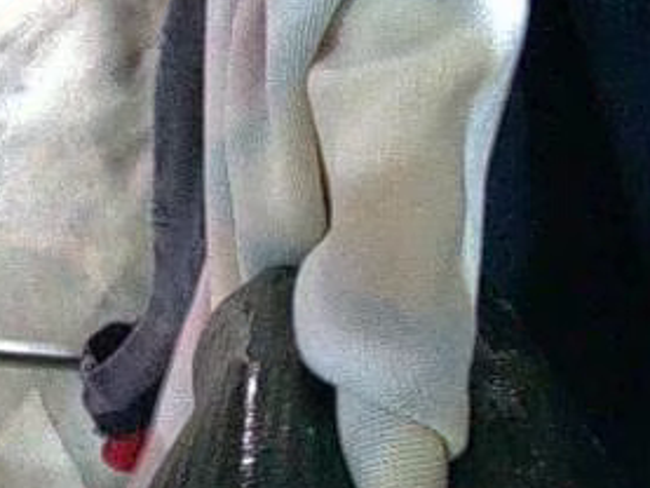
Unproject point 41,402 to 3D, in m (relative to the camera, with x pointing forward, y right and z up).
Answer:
(0.856, -0.259, -0.144)

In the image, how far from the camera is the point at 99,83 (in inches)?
42.11

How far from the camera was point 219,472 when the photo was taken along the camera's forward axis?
0.200ft

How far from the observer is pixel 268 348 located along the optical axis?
7.0 centimetres

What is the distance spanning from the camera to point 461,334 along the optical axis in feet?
0.222

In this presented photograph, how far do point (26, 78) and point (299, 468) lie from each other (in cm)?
106.7

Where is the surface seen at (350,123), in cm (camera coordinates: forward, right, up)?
(7.6, 0.2, 1.0)

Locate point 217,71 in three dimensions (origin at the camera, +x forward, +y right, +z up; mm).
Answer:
(98, -11, 18)

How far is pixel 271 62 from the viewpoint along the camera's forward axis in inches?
3.38

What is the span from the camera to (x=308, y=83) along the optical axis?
8.3cm

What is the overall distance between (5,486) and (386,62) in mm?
821

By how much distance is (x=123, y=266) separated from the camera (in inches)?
36.78

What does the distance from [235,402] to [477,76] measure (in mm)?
31

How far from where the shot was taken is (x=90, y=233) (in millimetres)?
952

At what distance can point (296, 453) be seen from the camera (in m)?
0.062
